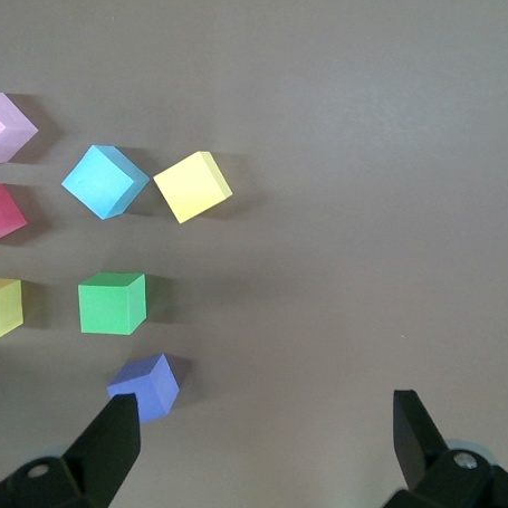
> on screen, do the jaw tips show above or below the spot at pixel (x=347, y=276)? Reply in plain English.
In the picture, the jaw tips are below the spot at pixel (x=347, y=276).
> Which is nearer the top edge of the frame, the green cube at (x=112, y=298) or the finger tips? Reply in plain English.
The green cube at (x=112, y=298) is nearer the top of the frame than the finger tips.
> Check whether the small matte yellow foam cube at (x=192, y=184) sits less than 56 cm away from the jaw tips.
Yes.
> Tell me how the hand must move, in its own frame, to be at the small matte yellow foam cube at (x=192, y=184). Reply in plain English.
The hand-frame displacement from the fingertips to the small matte yellow foam cube at (x=192, y=184) is 10.1 cm to the left, 8.6 cm up and 33.2 cm forward.
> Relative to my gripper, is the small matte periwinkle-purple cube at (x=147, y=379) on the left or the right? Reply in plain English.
I'm going with left.
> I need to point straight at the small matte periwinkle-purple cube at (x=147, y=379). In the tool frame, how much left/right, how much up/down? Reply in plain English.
To center the small matte periwinkle-purple cube at (x=147, y=379) on the tool axis, the gripper moves 16.9 cm to the left and 15.3 cm down.
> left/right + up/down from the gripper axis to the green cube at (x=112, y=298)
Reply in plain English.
The in-plane displacement from the gripper axis to the green cube at (x=112, y=298) amounts to 20.4 cm to the left and 4.8 cm down.
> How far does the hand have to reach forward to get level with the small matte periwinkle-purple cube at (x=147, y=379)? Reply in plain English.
Looks like 35.7 cm.
